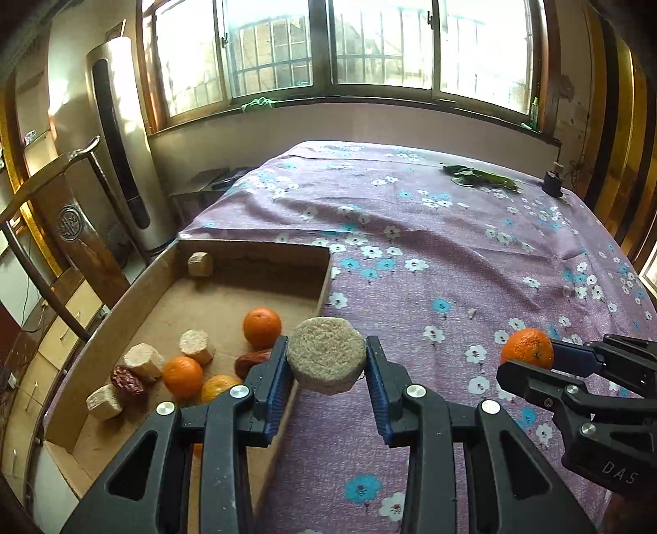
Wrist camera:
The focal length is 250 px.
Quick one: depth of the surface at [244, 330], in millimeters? Estimated at 198 mm.
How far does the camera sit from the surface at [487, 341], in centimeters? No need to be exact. 20 cm.
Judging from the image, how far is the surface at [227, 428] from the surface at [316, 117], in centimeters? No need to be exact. About 142 cm, straight-line.
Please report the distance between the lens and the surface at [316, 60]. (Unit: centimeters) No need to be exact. 103 cm, roughly.
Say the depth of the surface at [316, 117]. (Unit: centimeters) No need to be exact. Close to 116 cm.
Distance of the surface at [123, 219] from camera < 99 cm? yes
